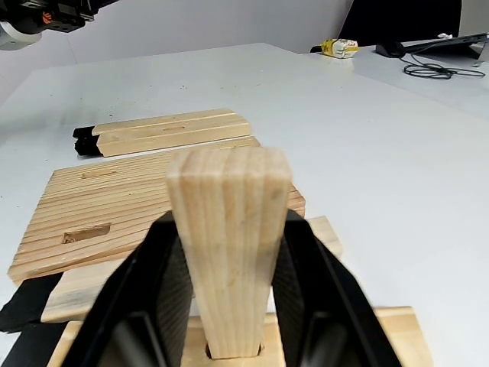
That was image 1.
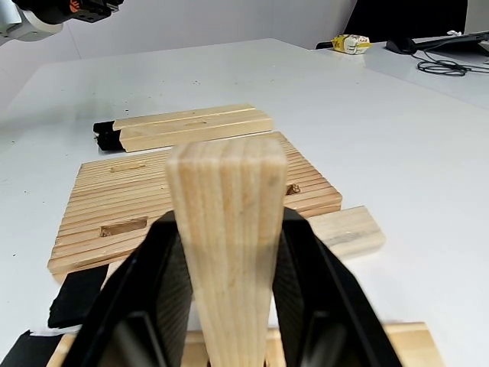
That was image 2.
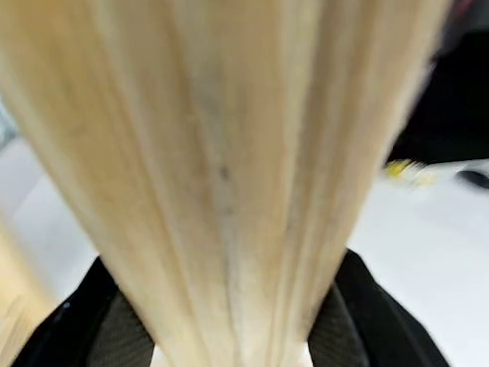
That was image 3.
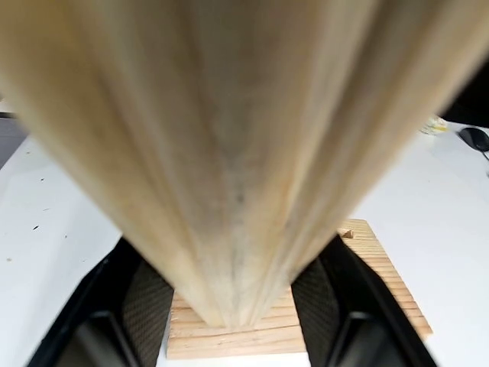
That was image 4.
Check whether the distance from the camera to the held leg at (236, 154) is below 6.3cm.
yes
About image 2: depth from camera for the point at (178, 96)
about 41cm
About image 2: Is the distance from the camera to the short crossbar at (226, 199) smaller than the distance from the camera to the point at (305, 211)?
yes
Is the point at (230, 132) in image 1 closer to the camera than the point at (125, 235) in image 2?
no
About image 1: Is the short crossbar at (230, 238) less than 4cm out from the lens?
no
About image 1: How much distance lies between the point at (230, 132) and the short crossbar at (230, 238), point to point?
about 26cm
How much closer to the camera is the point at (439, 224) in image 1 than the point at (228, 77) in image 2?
29cm
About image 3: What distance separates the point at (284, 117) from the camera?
about 4cm
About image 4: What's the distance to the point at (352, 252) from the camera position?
about 6cm
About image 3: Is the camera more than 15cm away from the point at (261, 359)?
no
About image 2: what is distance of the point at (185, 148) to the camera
about 7cm
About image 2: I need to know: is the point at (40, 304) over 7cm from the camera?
yes
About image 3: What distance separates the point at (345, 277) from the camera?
about 6cm
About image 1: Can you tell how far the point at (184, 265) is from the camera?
about 7cm
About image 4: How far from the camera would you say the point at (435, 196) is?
about 39cm
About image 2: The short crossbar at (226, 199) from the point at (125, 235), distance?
about 13cm
